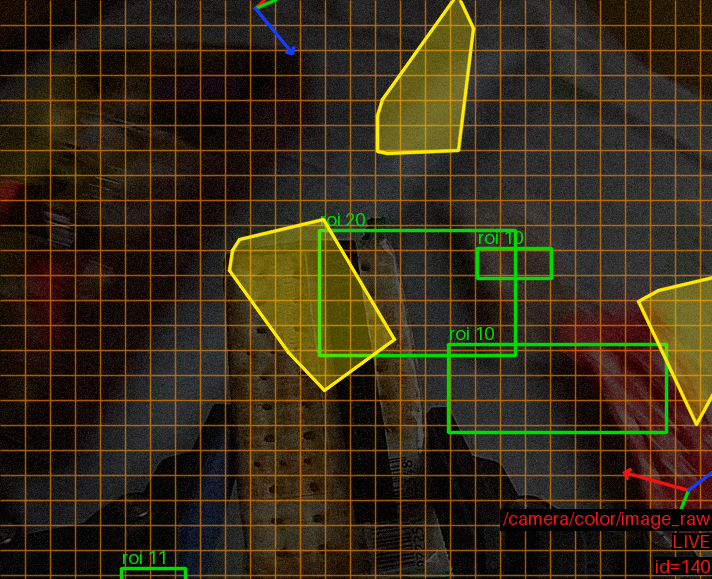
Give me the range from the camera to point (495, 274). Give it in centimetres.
20.6 centimetres
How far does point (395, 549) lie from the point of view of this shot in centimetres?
9.4 centimetres
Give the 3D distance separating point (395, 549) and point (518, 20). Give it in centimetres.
43.3 centimetres
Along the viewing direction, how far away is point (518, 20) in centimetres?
36.3 centimetres
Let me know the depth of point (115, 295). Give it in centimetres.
18.0 centimetres
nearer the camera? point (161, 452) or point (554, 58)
point (161, 452)
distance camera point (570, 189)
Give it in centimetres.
24.6 centimetres
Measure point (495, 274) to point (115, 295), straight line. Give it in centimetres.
16.8 centimetres
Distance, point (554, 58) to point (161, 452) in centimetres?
37.2 centimetres
